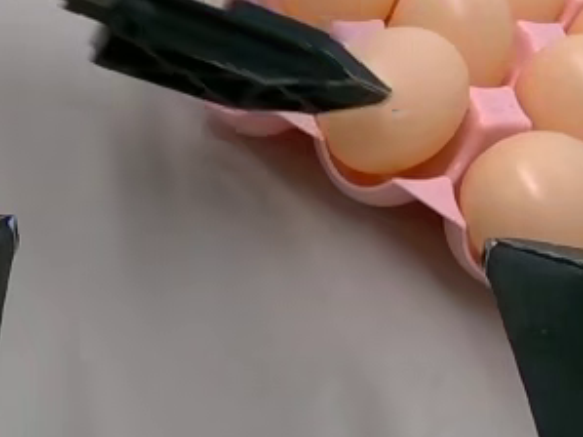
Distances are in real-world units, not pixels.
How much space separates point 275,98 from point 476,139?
6.8cm

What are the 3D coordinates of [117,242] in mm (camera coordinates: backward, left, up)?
(-218, 50, -7)

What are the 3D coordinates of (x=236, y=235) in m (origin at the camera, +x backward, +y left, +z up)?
(-0.232, 0.017, -0.005)

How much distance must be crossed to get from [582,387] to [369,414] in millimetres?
127

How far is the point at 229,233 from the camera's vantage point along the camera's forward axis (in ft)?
0.759

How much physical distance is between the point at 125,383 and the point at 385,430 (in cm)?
6.9

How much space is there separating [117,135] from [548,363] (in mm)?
176

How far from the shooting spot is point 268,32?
0.607 ft

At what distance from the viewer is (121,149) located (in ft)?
0.783

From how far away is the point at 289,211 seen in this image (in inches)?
9.57

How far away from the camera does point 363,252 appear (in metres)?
0.241

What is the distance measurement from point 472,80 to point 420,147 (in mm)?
41

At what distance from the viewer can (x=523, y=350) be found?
99mm

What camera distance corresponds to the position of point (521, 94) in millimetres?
246

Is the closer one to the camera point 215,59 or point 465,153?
point 215,59

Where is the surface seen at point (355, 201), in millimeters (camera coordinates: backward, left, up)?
(-252, -20, 5)

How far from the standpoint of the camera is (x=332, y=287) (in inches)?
9.05

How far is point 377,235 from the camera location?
0.810 ft

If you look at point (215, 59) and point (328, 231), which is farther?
point (328, 231)

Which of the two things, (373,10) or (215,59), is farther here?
(373,10)

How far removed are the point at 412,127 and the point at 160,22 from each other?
80mm
